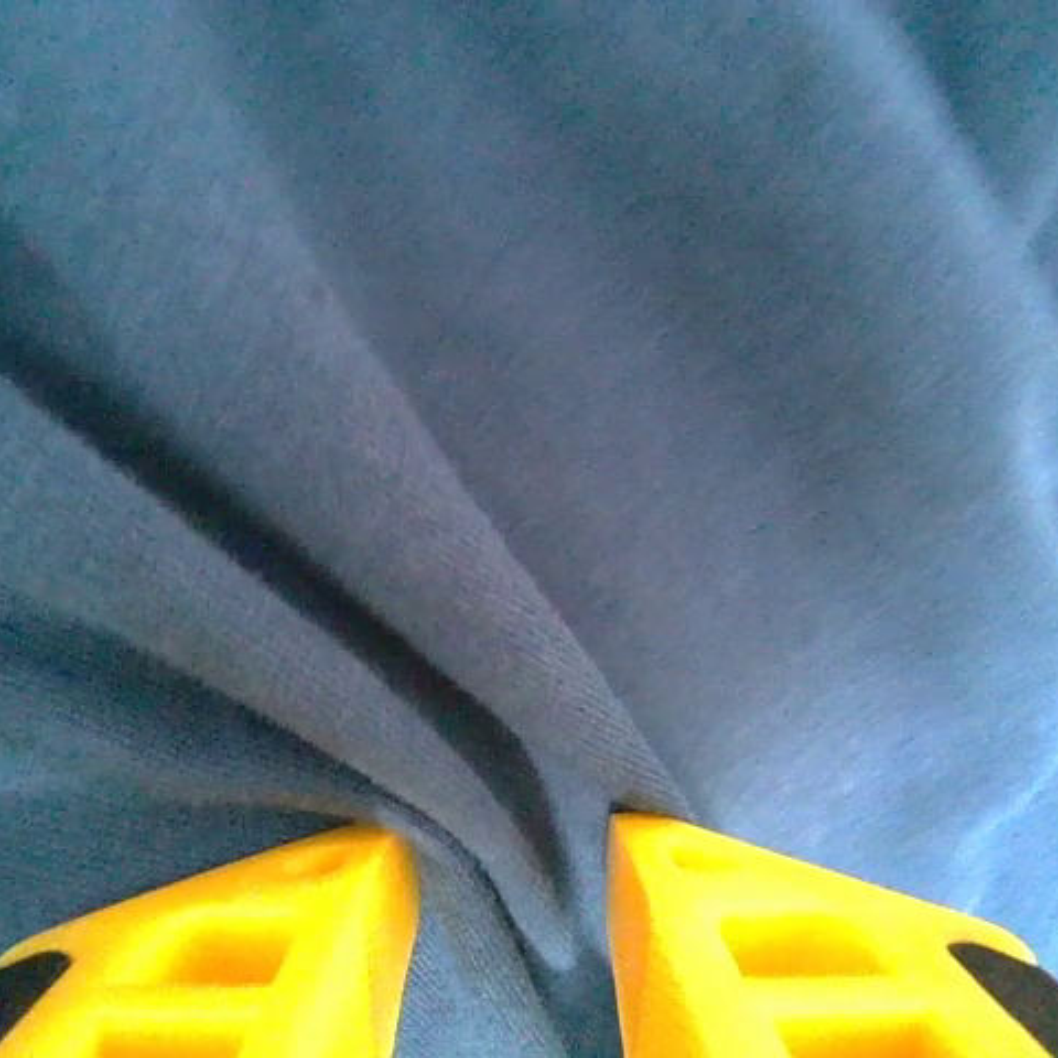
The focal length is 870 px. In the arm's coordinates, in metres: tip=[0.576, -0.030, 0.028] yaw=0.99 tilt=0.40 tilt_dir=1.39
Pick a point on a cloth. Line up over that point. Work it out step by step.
Cloth: at (472, 428)
Going straight down, the gripper lands at: (503, 859)
Offset right in the image ≈ 0.000 m
Offset up in the image ≈ 0.046 m
Image right, in the arm's axes = (cos(yaw), sin(yaw)) = (cos(0.99), sin(0.99)) = (0.549, 0.836)
Image up, in the arm's axes = (-sin(yaw), cos(yaw)) = (-0.836, 0.549)
Move = offset right × image right + offset up × image up = 0.000 × (0.549, 0.836) + 0.046 × (-0.836, 0.549) = (-0.038, 0.025) m
Target = tip + move = (0.576, -0.030) + (-0.038, 0.025) = (0.538, -0.005) m
Length of the move = √((-0.038)² + 0.025²) = 0.045 m
Lined up to begin with (within 0.02 m)? 0.045 ≥ 0.02, so no
